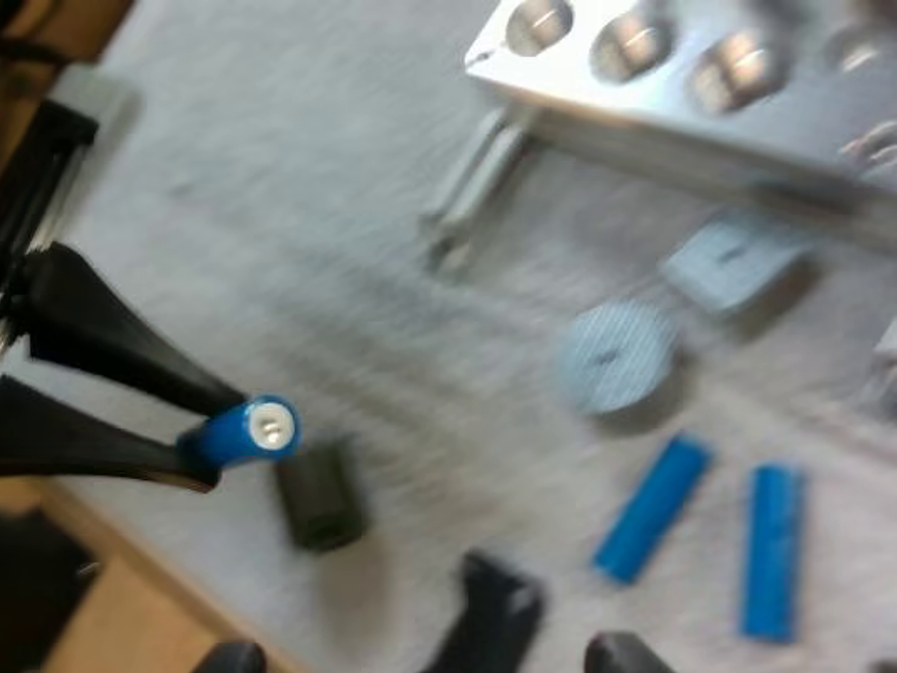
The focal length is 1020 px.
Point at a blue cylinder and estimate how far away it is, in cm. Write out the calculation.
Location: (665, 493)
Endpoints: (608, 575), (698, 440)
Span in pixels = √((698 - 608)² + (575 - 440)²) = 162 px
Actual span ≈ 6.3 cm
Distance from the camera = focal length · actual span / span in pixels = 1020 · 6.3 / 162 = 39.7 cm
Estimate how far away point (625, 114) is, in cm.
42.1
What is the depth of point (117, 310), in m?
0.30
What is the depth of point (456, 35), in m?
0.57
